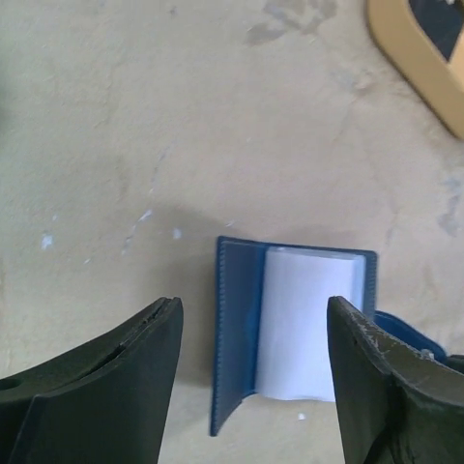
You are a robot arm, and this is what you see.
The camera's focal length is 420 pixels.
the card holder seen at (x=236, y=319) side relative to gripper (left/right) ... Left.
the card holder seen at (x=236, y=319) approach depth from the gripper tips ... 2 in.
